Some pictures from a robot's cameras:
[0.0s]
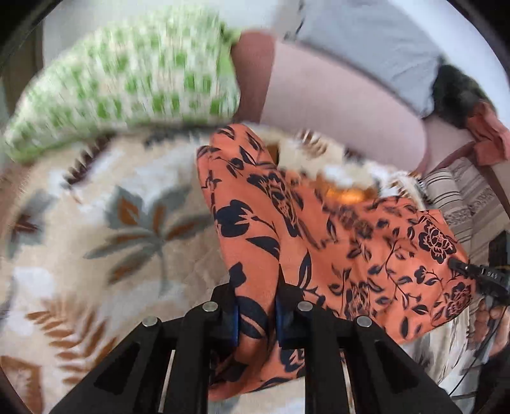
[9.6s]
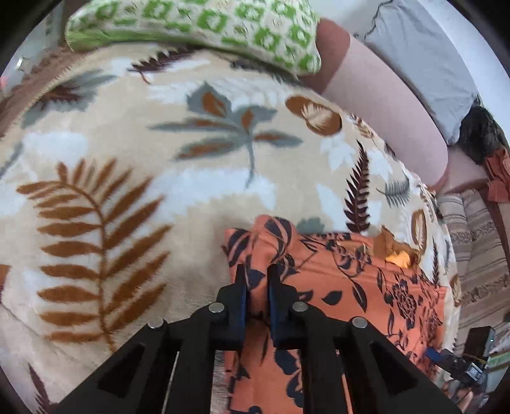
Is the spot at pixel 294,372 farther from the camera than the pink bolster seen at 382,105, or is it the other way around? The pink bolster seen at 382,105
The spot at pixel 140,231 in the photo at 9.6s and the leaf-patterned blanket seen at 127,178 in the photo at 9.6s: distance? 5 cm
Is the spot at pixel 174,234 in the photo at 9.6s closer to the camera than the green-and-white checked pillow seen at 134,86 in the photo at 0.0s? Yes
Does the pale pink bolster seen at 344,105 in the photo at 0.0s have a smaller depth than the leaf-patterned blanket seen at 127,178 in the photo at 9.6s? No
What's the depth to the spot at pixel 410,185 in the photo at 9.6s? 42 cm
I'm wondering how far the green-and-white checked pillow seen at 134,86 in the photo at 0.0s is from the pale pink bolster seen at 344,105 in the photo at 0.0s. 48 cm
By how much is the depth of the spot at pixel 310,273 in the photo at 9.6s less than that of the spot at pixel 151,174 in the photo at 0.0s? 11 cm
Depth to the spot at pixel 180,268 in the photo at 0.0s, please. 21 cm
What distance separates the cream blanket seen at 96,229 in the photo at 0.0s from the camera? 20 cm
